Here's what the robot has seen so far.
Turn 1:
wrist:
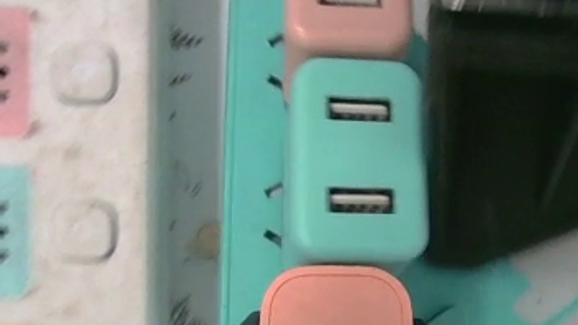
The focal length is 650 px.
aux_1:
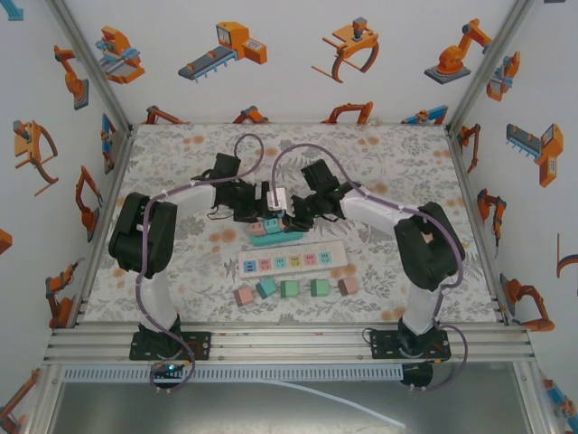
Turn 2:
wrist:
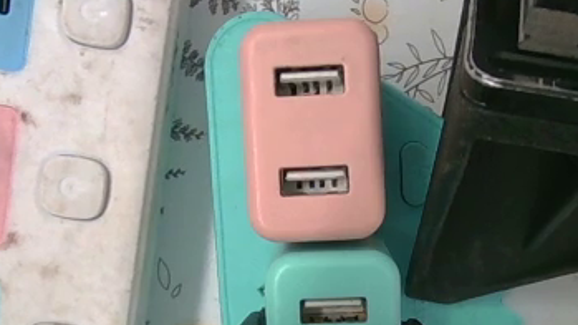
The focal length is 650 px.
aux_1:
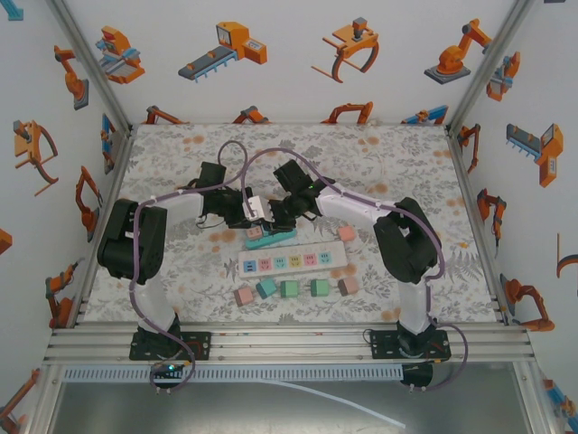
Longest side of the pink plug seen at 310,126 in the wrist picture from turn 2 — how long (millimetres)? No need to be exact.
39 millimetres

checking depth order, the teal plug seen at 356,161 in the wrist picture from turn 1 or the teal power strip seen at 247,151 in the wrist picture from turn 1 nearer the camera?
the teal plug

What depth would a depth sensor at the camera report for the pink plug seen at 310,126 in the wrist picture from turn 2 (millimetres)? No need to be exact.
116 millimetres

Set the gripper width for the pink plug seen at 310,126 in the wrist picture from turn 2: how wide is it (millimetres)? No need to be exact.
25 millimetres

